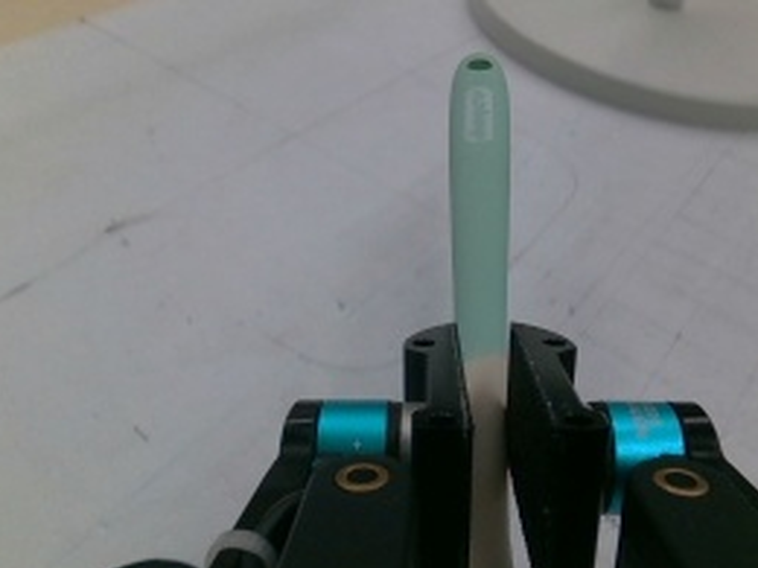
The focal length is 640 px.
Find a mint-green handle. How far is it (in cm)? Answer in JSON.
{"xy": [479, 91], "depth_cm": 12.4}
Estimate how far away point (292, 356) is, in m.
0.174
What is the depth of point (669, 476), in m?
0.073
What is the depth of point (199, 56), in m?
0.273
